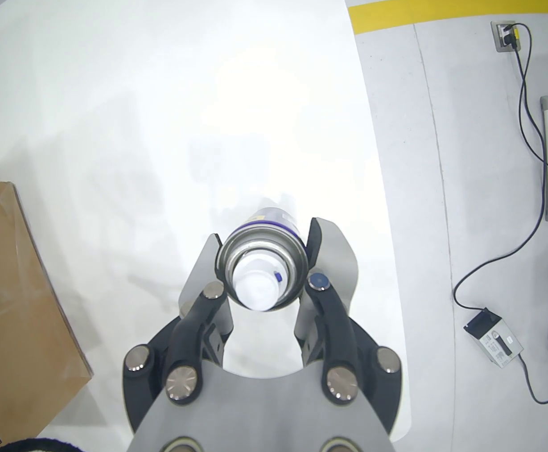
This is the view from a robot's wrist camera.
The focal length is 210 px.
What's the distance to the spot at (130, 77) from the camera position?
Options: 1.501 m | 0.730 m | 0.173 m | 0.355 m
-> 0.173 m
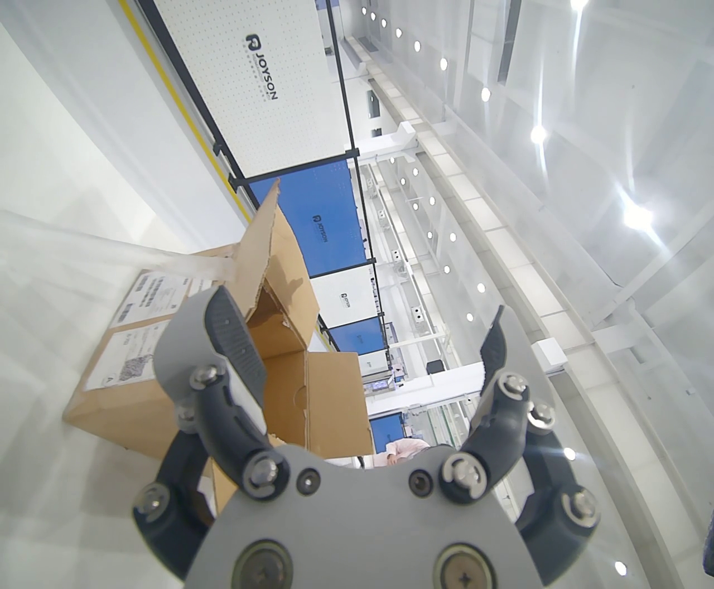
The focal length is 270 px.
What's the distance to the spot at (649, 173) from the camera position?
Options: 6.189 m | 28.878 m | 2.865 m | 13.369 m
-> 2.865 m
